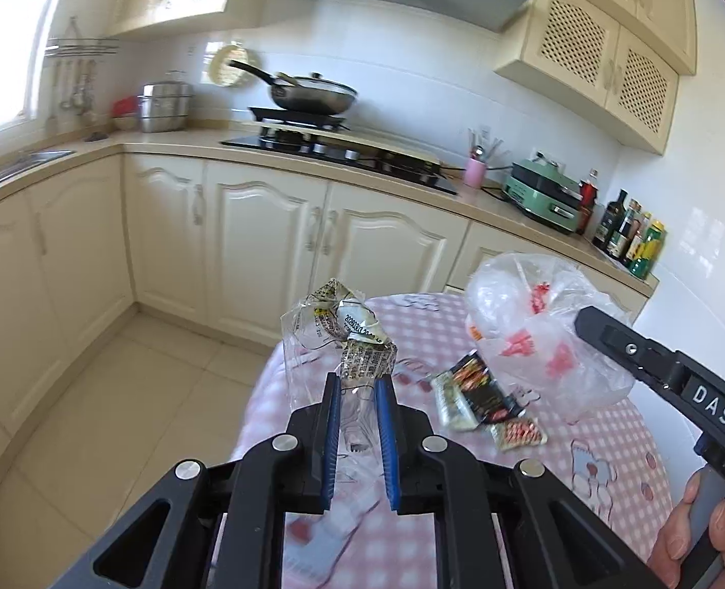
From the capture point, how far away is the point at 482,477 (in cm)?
6.3

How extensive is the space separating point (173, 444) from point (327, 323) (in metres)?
1.008

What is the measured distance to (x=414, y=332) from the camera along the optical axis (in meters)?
0.413

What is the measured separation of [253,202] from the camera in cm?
90.6

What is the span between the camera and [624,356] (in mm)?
116

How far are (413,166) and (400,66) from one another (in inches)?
20.42

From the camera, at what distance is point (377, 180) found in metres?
0.828

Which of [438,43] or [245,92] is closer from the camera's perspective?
[438,43]

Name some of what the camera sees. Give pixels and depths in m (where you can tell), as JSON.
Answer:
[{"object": "stove", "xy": [337, 147], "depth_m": 0.953}, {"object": "crumpled clear wrapper", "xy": [342, 329]}, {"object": "pink checked table", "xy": [589, 463], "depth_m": 0.269}]

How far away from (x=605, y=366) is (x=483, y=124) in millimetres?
1366

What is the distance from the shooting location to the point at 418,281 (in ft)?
3.197

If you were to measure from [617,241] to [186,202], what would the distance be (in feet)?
5.235

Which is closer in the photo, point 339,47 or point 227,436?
point 227,436

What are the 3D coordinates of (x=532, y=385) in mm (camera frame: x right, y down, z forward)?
(90, 47, 146)

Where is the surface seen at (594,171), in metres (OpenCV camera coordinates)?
(0.988, -0.530, 1.011)

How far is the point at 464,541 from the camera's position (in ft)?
0.147

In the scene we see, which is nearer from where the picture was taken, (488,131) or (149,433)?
(149,433)

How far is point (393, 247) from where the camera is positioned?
92.7 centimetres
